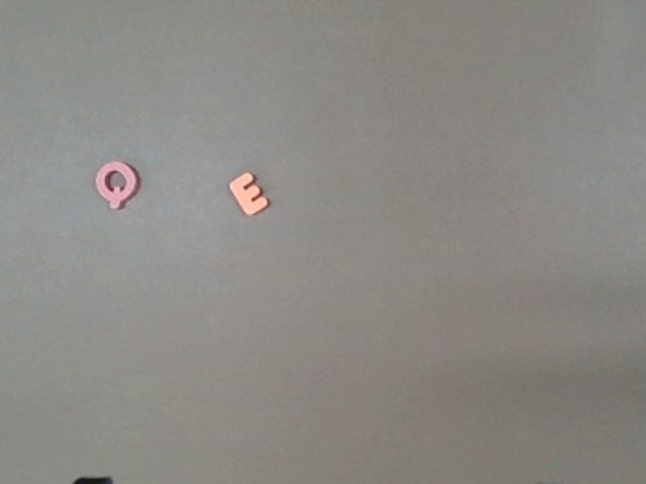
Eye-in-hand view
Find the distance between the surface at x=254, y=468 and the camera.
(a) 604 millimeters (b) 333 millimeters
(a)
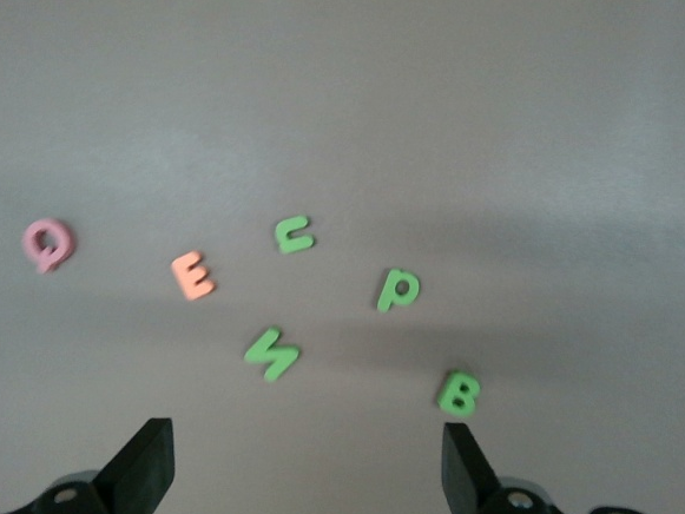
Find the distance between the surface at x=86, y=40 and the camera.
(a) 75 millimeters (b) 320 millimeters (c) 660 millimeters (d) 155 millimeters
(b)
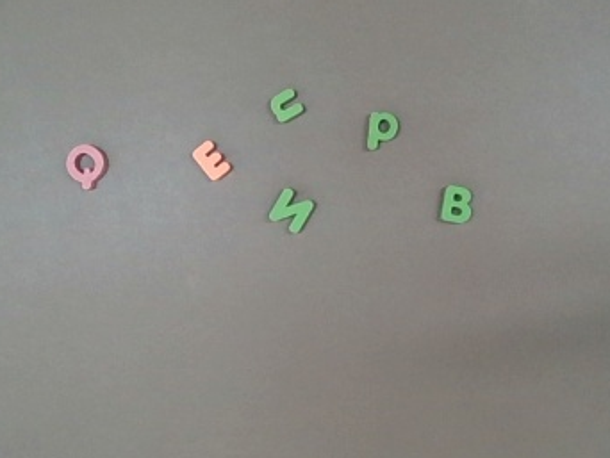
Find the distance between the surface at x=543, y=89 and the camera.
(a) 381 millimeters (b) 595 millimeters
(b)
